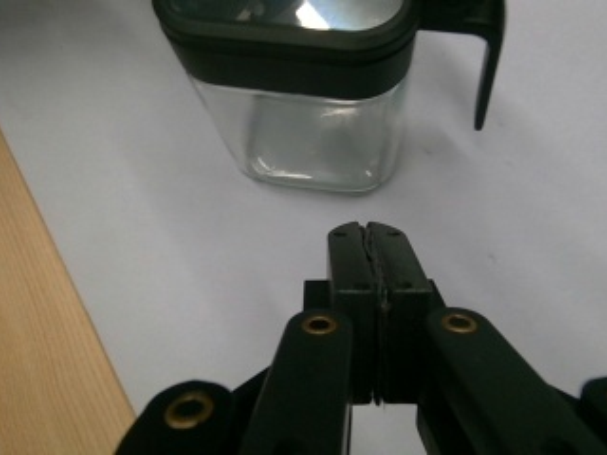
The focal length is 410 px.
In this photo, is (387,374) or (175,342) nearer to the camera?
(387,374)

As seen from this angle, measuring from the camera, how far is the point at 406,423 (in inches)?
5.81

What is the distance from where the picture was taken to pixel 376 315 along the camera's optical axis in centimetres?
7.8

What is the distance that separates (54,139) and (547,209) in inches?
9.22

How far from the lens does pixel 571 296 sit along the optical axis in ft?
0.52

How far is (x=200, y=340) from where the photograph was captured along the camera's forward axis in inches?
6.57

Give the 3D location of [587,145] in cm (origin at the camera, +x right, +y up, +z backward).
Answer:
(12.9, 3.8, -17.9)

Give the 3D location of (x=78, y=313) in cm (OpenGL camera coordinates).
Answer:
(-9.8, -3.8, -18.6)

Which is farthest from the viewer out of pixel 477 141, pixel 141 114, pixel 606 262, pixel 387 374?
pixel 141 114

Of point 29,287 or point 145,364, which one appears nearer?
point 145,364

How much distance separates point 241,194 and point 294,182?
2.5 centimetres

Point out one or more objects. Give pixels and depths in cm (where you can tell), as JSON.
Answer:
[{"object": "jar", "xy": [319, 143]}, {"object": "black lid", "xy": [287, 42], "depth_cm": 10.4}]

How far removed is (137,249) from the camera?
0.605 feet

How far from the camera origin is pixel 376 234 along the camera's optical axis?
10.3 cm

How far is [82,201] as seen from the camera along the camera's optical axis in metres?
0.20

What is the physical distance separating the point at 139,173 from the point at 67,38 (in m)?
0.10

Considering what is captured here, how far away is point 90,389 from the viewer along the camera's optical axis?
0.17 metres

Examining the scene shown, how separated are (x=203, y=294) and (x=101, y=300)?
0.143 feet
